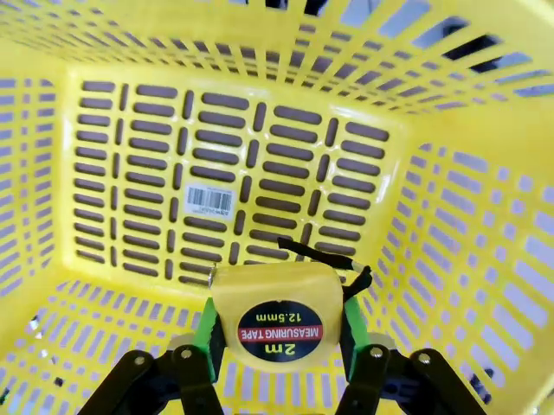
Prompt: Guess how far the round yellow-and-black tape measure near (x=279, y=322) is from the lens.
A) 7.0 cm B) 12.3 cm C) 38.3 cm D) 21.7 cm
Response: B

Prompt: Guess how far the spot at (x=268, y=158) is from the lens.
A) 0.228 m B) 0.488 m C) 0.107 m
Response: A

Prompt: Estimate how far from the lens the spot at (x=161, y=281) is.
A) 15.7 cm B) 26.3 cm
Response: B

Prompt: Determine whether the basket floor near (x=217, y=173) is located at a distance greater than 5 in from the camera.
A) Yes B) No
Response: A

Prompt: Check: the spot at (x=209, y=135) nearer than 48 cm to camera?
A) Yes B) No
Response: A

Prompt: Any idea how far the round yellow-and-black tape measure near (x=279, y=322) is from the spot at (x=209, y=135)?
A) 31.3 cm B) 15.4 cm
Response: B

